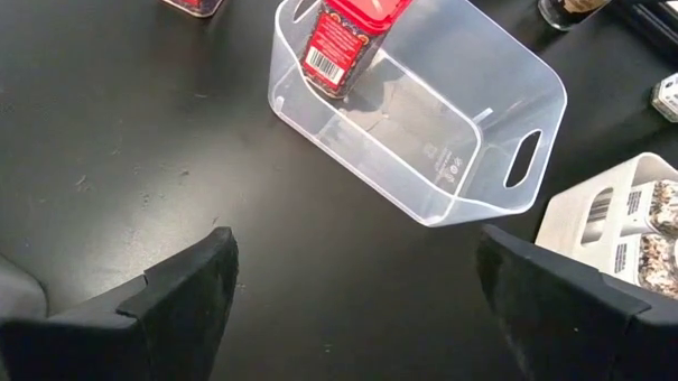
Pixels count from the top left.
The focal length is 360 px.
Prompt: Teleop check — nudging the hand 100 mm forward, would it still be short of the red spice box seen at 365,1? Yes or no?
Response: Yes.

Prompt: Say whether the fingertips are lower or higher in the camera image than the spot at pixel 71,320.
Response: The fingertips are higher in the camera image.

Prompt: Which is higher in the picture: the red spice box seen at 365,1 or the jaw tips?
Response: In the picture, the red spice box seen at 365,1 appears higher than the jaw tips.

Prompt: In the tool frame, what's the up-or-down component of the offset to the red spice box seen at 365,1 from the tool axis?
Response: Moving 85 mm up aligns it.

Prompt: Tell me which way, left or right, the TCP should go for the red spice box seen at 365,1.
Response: Right, no doubt.

